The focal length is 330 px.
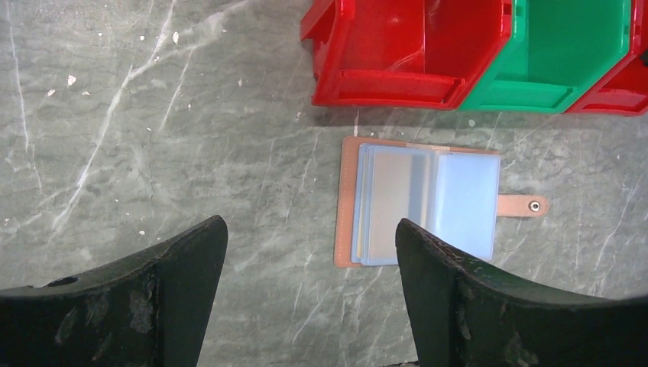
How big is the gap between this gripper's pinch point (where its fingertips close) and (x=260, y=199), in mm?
102

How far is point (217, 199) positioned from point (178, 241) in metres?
0.125

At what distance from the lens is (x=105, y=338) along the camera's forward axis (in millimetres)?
67

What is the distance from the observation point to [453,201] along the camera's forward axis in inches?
11.35

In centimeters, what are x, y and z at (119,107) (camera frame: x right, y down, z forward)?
(-12.9, -5.0, 20.8)

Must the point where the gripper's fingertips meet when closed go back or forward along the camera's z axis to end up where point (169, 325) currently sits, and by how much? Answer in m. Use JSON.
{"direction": "back", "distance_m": 0.055}

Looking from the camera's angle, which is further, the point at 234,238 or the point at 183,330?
the point at 234,238

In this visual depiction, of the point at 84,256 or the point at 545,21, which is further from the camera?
the point at 545,21

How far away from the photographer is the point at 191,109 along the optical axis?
22.3cm

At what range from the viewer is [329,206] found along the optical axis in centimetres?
26.2

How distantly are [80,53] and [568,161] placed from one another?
0.445 metres

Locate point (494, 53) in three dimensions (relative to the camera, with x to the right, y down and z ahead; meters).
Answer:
(0.114, -0.088, 0.218)

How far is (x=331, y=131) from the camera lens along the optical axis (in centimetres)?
25.8

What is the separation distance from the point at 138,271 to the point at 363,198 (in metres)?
0.195

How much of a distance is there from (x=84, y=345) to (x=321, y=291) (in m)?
0.215

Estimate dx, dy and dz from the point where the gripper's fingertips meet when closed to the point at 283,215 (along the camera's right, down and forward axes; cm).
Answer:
(-2.4, 0.6, 10.1)

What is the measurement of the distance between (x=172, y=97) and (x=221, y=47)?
0.048 meters

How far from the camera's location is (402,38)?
0.886ft

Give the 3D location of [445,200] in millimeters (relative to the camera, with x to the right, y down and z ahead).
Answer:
(107, 13, 287)

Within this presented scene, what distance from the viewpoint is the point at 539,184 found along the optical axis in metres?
0.341

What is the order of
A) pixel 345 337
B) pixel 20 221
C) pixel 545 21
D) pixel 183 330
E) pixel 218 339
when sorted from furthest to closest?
pixel 545 21
pixel 345 337
pixel 218 339
pixel 20 221
pixel 183 330

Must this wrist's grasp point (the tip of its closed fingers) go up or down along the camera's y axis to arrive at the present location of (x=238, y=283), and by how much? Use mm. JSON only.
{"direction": "down", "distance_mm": 54}

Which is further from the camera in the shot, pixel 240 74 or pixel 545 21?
pixel 545 21

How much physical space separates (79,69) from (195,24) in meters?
0.075

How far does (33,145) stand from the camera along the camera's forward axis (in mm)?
194

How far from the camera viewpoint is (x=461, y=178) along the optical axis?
0.289 metres

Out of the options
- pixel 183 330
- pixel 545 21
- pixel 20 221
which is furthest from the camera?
pixel 545 21
